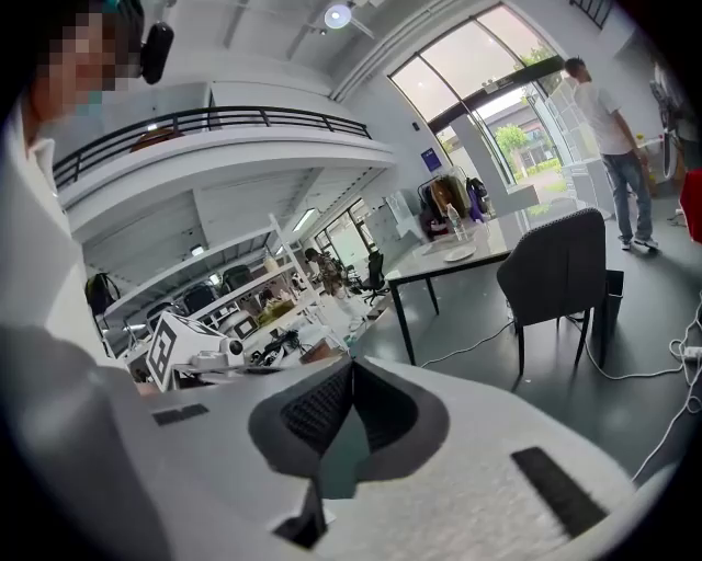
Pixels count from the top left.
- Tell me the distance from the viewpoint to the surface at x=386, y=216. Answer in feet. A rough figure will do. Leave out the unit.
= 13
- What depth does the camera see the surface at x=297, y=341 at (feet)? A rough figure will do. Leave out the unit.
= 5
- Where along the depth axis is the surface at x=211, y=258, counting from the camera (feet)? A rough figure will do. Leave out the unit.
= 4
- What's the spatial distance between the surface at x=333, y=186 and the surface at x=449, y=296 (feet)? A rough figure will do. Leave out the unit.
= 12
